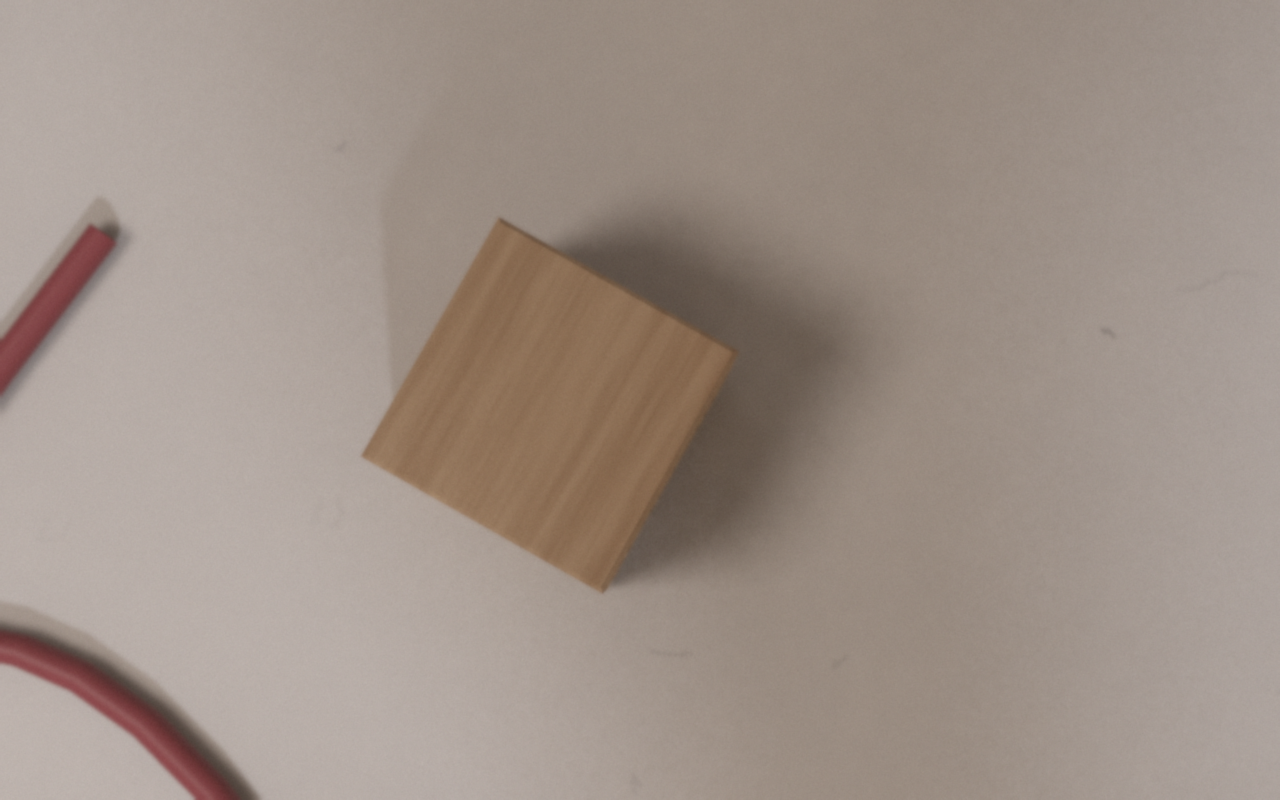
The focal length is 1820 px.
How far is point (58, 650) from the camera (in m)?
0.275
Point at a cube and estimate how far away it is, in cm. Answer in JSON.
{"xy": [551, 405], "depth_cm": 24.4}
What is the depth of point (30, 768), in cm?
27.7
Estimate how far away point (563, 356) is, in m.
0.245
